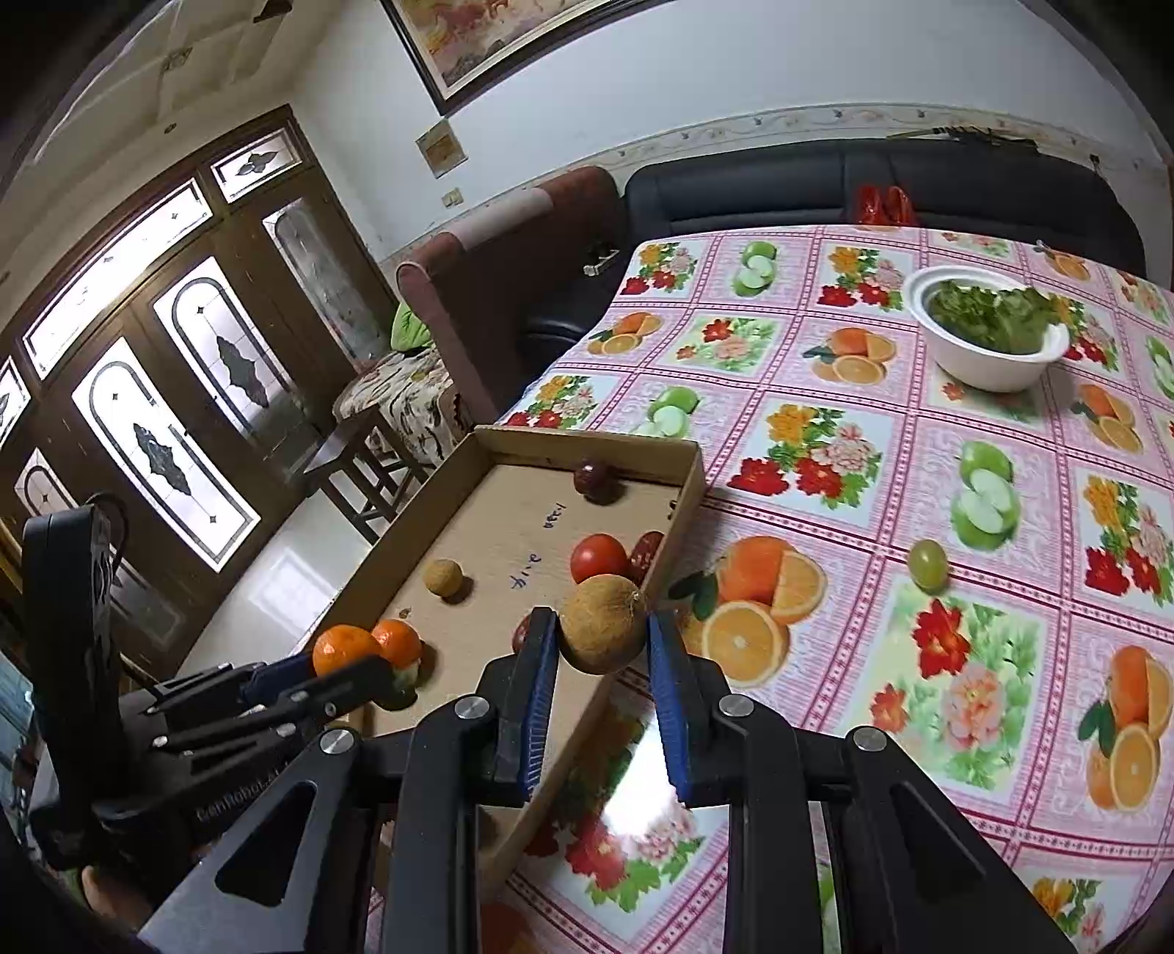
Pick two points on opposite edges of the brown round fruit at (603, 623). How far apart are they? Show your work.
Real size ~ 2.7 cm
Opposite edges: (600, 575), (607, 673)
Size in the image = sqrt((607 - 600)**2 + (673 - 575)**2) = 98 px
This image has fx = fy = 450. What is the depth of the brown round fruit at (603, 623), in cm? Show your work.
Distance = focal length * real size / size in the image = 450 * 2.7 / 98 = 12.4 cm
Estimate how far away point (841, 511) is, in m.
0.238
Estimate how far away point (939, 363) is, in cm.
26.7
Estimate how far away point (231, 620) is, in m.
2.006
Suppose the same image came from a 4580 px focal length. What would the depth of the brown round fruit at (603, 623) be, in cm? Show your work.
Distance = focal length * real size / size in the image = 4580 * 2.7 / 98 = 126.2 cm
